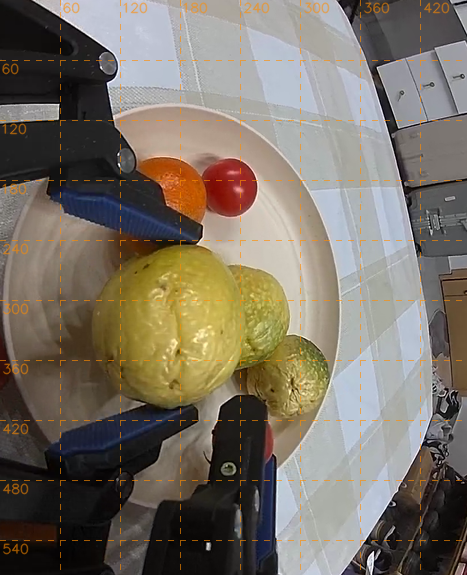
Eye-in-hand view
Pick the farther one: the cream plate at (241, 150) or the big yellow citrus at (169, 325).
the cream plate

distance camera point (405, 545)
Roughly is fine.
1198 millimetres

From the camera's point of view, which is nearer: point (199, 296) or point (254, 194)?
point (199, 296)

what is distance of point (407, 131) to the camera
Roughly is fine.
1644 millimetres

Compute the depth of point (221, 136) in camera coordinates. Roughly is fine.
210 millimetres

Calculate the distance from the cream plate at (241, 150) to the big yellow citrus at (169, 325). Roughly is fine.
169 millimetres

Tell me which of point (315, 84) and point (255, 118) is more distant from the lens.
point (315, 84)

